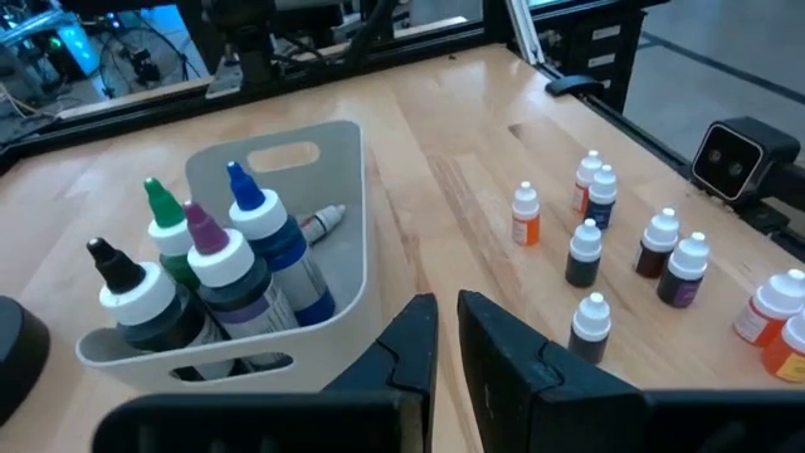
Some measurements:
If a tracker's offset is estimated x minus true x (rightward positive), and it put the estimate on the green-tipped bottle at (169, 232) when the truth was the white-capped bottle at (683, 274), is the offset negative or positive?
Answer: Negative.
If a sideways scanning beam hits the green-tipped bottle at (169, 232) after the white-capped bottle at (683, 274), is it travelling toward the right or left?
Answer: Left.
